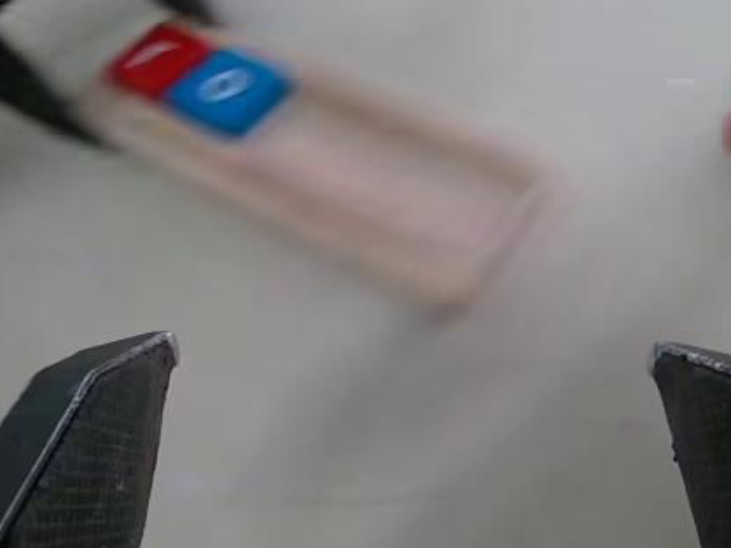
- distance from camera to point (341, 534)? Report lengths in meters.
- ~0.155 m
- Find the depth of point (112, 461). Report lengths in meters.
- ~0.075 m
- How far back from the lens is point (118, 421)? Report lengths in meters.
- ~0.077 m
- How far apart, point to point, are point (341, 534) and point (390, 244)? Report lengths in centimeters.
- ~8.3 cm
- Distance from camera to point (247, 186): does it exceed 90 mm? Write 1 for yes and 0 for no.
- 1
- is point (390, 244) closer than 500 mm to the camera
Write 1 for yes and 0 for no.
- 1
